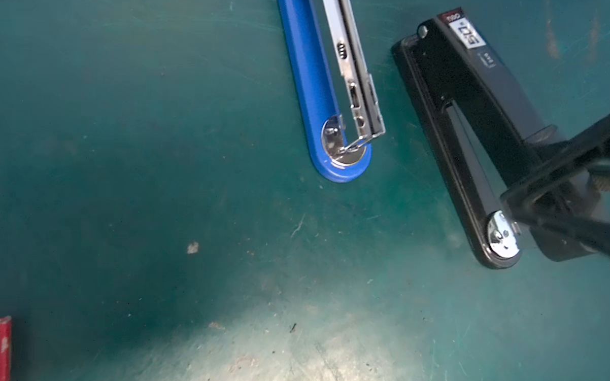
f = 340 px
The camera sees the spot at pixel (60, 104) at a depth of 15.4 centimeters.
The image puts the spot at pixel (496, 192) at a depth of 24.1 centimeters.
The distance separating the spot at pixel (397, 321) and the spot at pixel (53, 312) is roughly 17.9 centimeters.
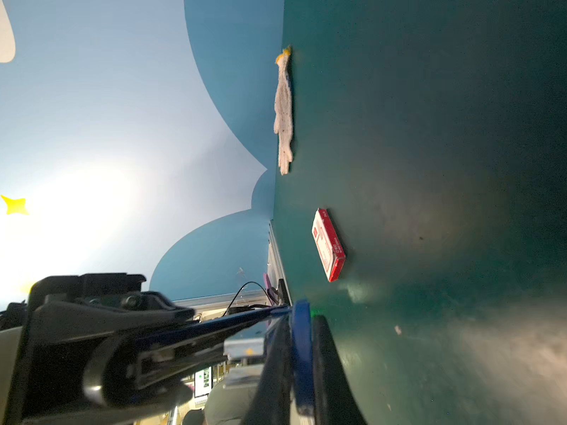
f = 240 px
The camera sees the spot at pixel (499, 397) at a depth of 10.7 centimeters.
The image puts the spot at pixel (523, 217) at a depth of 9.0 centimeters.
The distance separating the spot at pixel (56, 319) and the spot at pixel (291, 367) is roughly 13.5 centimeters.
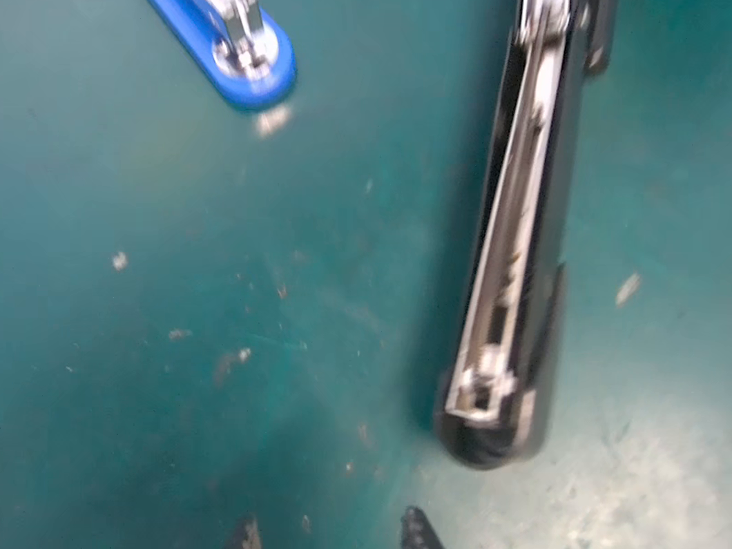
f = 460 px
The camera sees the spot at pixel (697, 274) at a depth of 17.4 centimeters.
The image puts the spot at pixel (719, 239) at a depth of 17.8 centimeters.
The distance separating the spot at pixel (163, 332) and the spot at pixel (719, 239) is roughly 20.4 centimeters.
